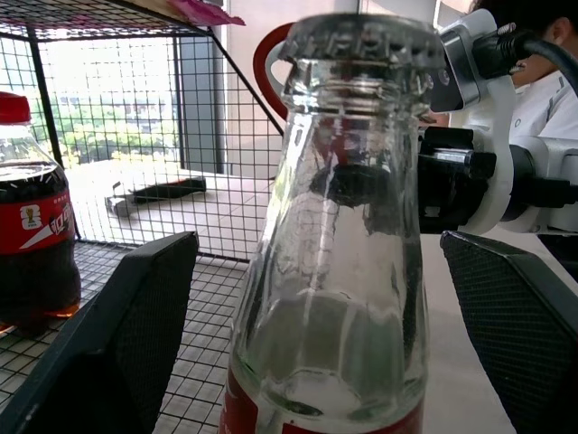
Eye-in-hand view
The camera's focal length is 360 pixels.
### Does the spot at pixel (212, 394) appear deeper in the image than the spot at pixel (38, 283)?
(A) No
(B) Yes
(A) No

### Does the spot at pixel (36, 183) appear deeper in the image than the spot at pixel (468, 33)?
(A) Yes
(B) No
(A) Yes

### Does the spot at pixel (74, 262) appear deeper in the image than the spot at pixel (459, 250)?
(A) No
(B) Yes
(B) Yes

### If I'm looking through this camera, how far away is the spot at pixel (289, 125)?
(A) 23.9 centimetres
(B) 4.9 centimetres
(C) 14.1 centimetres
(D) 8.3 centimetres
(D) 8.3 centimetres

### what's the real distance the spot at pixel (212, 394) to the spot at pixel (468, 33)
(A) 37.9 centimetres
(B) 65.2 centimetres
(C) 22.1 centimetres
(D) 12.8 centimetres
(C) 22.1 centimetres

